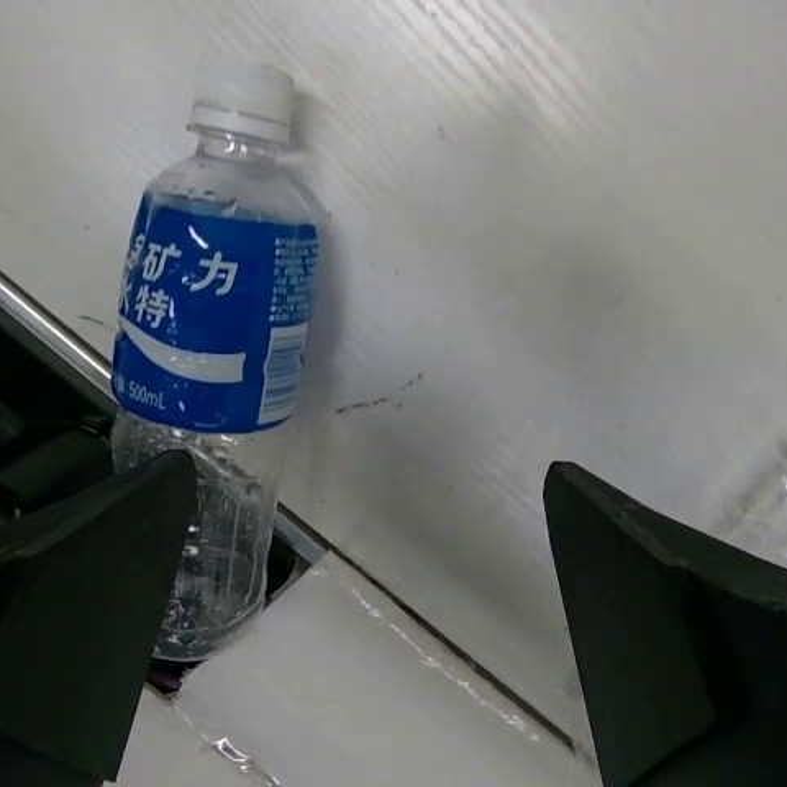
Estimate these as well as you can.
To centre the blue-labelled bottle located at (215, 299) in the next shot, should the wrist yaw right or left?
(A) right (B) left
(B)
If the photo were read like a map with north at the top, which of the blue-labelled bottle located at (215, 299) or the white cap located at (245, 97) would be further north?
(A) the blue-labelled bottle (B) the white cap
(B)
